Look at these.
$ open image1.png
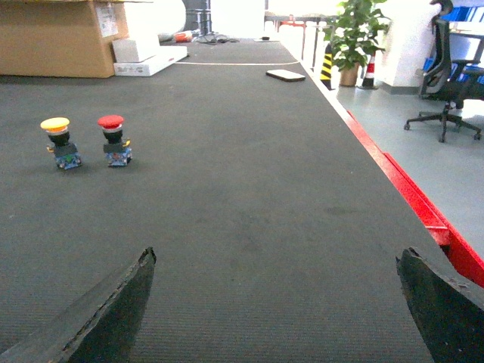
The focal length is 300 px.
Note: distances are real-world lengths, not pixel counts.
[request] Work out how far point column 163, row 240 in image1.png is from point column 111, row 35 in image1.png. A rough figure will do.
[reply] I'd say 1.06 m.
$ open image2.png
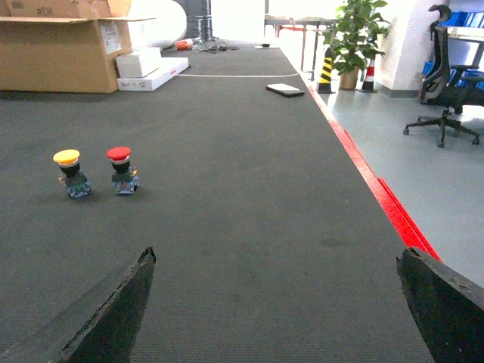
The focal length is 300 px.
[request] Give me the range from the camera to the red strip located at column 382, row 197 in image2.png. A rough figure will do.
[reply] 0.54 m, roughly.
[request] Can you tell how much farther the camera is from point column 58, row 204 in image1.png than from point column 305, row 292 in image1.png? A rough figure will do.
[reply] My estimate is 0.12 m.
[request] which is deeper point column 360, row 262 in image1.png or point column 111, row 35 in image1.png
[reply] It would be point column 111, row 35 in image1.png.
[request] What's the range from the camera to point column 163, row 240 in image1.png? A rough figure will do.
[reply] About 0.35 m.
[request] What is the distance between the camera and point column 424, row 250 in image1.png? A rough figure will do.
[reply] Point column 424, row 250 in image1.png sits about 0.34 m away.
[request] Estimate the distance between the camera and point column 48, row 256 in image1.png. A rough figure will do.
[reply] That's 0.33 m.
